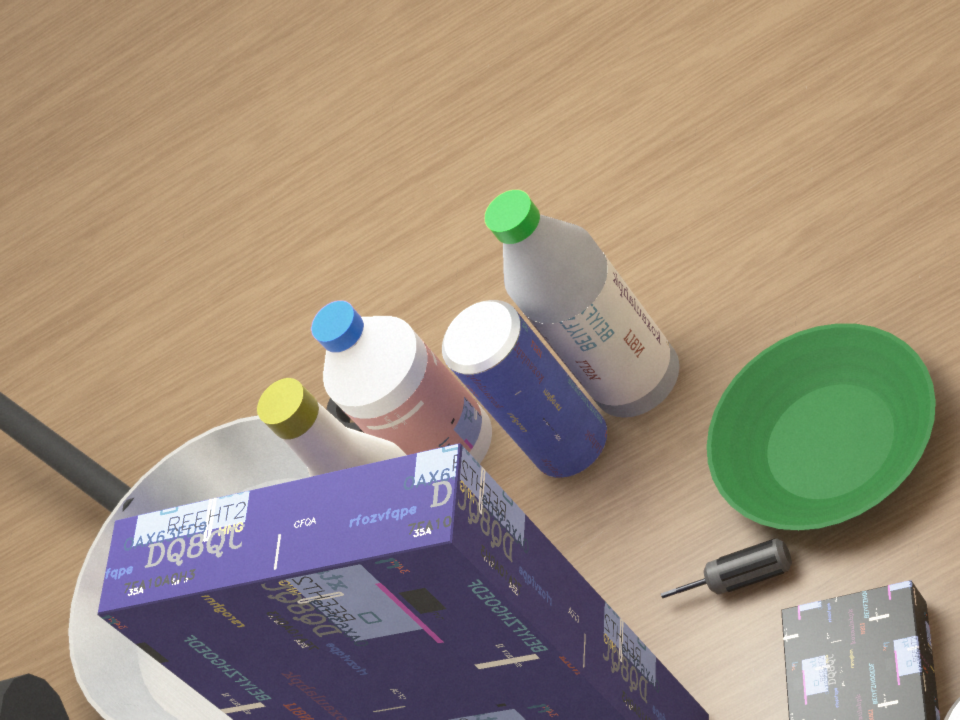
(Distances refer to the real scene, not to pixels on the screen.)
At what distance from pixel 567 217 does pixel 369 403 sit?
0.24m

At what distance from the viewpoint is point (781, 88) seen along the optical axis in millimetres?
1493

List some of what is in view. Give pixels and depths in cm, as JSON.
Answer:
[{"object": "bottle", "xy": [396, 384], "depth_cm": 136.0}, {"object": "plate", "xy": [821, 426], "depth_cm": 131.8}]

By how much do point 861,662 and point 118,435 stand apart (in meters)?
0.65

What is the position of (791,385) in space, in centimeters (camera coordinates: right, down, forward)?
(19.1, 1.6, 133.9)

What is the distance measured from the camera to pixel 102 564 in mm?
1497

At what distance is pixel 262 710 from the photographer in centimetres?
115.9

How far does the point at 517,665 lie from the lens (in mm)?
1096

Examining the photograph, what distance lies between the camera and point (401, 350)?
53.69 inches

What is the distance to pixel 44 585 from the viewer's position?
1566 mm

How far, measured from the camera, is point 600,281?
131.3 centimetres

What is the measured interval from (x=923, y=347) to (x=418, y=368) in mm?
311

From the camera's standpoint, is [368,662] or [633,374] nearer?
[368,662]

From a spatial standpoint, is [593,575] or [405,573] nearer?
[405,573]

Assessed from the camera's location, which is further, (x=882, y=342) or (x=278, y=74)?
(x=278, y=74)

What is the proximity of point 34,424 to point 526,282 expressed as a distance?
0.45 m

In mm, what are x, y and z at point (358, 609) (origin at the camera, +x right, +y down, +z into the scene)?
(-59, 121, 1059)

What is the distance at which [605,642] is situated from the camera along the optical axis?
3.726ft
